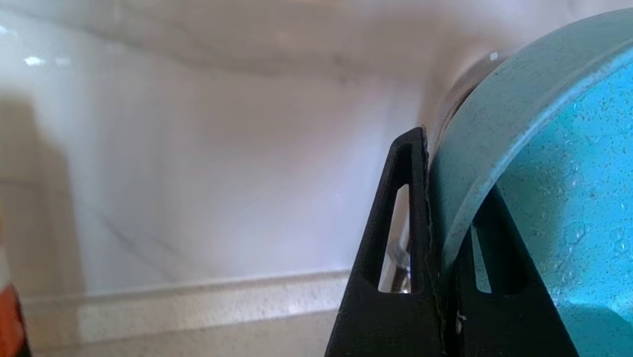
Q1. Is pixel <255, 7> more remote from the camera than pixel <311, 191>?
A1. No.

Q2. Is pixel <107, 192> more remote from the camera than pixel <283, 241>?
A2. No.

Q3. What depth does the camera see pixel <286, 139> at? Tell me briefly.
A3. The camera sees pixel <286, 139> at a depth of 42.6 centimetres.

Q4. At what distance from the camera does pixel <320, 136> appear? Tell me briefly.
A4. From where the picture was taken, pixel <320, 136> is about 43.2 centimetres away.

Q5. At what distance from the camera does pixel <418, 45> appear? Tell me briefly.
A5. The depth of pixel <418, 45> is 40.0 centimetres.

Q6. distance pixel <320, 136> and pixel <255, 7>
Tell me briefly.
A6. The segment joining pixel <320, 136> and pixel <255, 7> has a length of 12.2 centimetres.

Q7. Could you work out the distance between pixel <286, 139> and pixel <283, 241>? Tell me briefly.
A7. Straight-line distance, pixel <286, 139> to pixel <283, 241>: 11.1 centimetres.

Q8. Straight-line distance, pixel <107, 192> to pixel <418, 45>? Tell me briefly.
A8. A string stretched from pixel <107, 192> to pixel <418, 45> would measure 27.8 centimetres.

